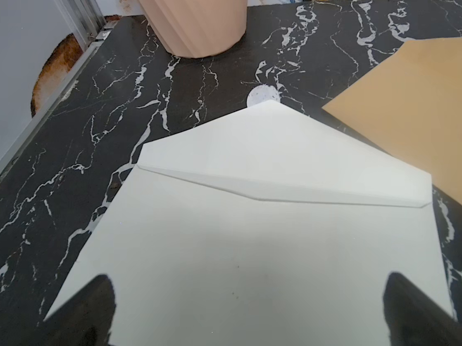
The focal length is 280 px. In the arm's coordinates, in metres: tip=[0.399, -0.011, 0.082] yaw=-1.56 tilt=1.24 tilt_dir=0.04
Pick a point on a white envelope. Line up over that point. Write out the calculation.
White envelope: pixel (263, 222)
Spot straight below the gripper: (263, 334)
Gap right in the picture ~ 0.002 m
Gap up in the picture ~ 0.057 m
Picture right, in the arm's axes = (cos(yaw), sin(yaw)) = (cos(-1.56), sin(-1.56)) = (0.011, -1.000)
Picture up, in the arm's axes = (-sin(yaw), cos(yaw)) = (1.000, 0.011)
Move = gap right * picture right + gap up * picture up = 0.002 * (0.011, -1.000) + 0.057 * (1.000, 0.011) = (0.057, -0.001) m
Goal = tip + move = (0.399, -0.011) + (0.057, -0.001) = (0.456, -0.012) m
Distance to move = sqrt(0.057**2 + (-0.001)**2) = 0.057 m
Lined up before moving (within 0.02 m)? 0.057 >= 0.02, so no
